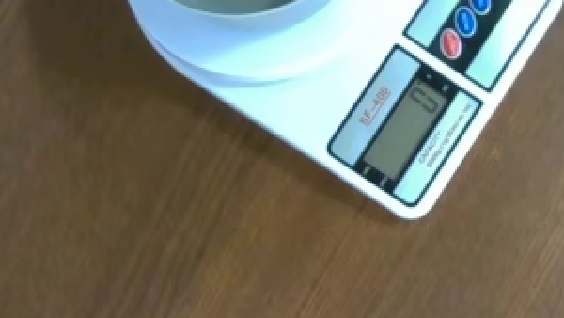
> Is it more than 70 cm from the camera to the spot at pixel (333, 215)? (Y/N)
N
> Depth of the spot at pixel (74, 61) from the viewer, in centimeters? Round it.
Roughly 38 cm from the viewpoint.
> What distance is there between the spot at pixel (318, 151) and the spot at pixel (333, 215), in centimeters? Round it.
They're about 4 cm apart.
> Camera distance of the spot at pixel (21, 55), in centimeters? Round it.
That's 39 cm.
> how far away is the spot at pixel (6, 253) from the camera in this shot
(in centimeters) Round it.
Its depth is about 37 cm.
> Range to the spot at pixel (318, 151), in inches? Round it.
Looks like 12 in.
